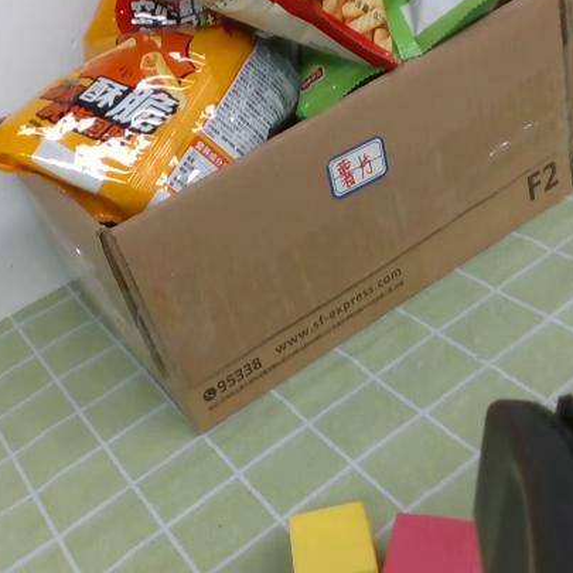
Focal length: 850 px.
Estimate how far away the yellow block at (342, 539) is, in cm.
37.8
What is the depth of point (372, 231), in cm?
49.2
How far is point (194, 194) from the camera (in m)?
0.43
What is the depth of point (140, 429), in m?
0.53
